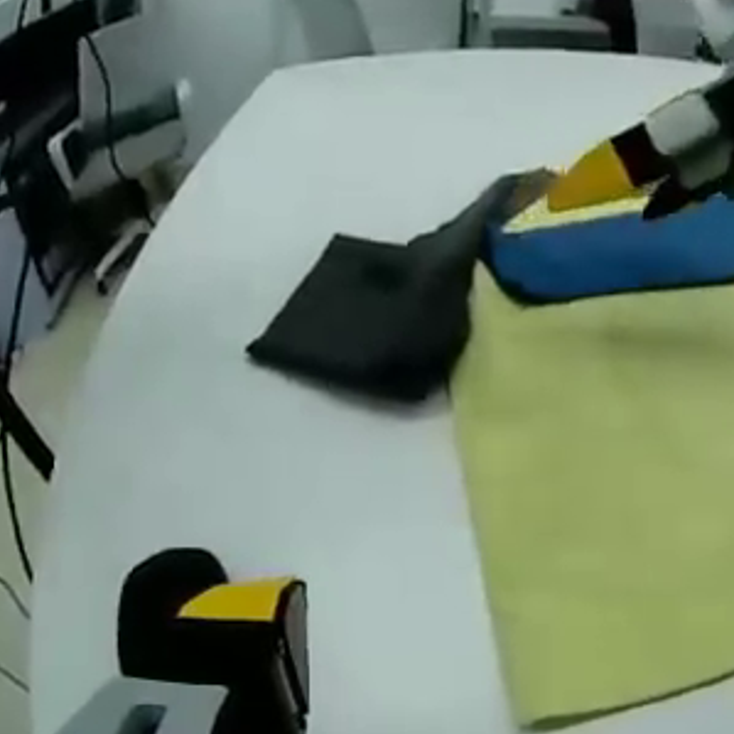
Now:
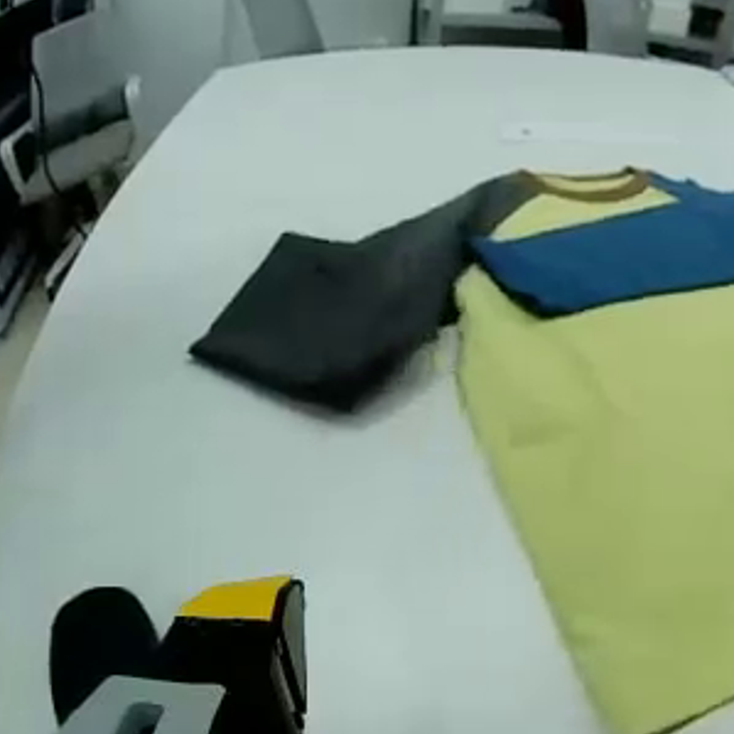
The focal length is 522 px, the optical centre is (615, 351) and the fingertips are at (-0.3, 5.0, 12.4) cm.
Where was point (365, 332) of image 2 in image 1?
[410, 327]
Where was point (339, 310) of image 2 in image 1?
[387, 307]
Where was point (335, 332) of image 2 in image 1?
[382, 328]
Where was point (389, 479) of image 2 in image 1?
[436, 467]
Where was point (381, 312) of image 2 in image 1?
[424, 308]
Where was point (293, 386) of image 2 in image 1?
[346, 380]
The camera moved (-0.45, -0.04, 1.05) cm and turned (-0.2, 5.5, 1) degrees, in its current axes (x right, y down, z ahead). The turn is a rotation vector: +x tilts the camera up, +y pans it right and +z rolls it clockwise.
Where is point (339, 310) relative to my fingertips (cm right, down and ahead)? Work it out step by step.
Same point in image 1: (387, 307)
Lens distortion: too large to triangulate
Estimated depth ≈ 27.1 cm
Right of the camera ≈ -16.0 cm
Down from the camera ≈ -2.4 cm
Offset = (right, down, depth) − fingertips = (-16.0, -2.4, 27.1) − (-0.3, 5.0, 12.4) = (-15.7, -7.4, 14.7) cm
Between the fingers? no
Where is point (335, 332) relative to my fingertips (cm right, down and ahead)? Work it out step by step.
Same point in image 1: (382, 328)
Lens distortion: too large to triangulate
Estimated depth ≈ 25.7 cm
Right of the camera ≈ -15.4 cm
Down from the camera ≈ -1.0 cm
Offset = (right, down, depth) − fingertips = (-15.4, -1.0, 25.7) − (-0.3, 5.0, 12.4) = (-15.1, -6.0, 13.3) cm
Between the fingers? no
